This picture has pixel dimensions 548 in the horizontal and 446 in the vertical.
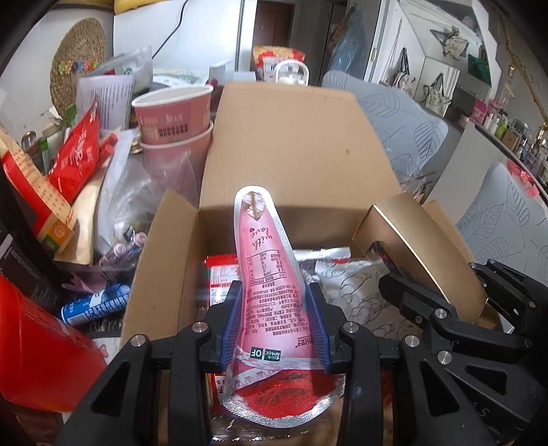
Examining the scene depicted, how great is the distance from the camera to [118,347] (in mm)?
153

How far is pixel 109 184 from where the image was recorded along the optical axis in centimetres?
16.5

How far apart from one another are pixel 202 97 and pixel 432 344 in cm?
24.0

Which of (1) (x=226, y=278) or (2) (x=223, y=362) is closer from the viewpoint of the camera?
(2) (x=223, y=362)

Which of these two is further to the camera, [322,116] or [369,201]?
[322,116]

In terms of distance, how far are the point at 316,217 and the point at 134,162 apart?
182 mm

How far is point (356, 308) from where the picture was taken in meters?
0.15

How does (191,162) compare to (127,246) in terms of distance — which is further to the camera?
(191,162)

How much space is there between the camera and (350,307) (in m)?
0.15

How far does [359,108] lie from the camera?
28.3 cm

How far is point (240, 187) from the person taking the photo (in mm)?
191

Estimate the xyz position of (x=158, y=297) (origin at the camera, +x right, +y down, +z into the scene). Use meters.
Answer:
(-0.066, 0.038, 0.104)

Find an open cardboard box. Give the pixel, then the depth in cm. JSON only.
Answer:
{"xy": [291, 137], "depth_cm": 22.6}

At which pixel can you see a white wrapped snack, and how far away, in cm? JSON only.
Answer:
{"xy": [346, 288], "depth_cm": 15.9}

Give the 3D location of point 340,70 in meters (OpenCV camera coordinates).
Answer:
(0.587, -1.402, 1.364)

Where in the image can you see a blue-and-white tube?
[96, 304]

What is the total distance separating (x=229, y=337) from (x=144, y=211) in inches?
4.70

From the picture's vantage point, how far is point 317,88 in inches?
11.49

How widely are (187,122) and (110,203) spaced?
0.11 meters

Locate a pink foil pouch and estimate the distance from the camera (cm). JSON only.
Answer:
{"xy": [271, 274], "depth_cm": 11.8}

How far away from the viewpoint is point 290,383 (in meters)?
0.09
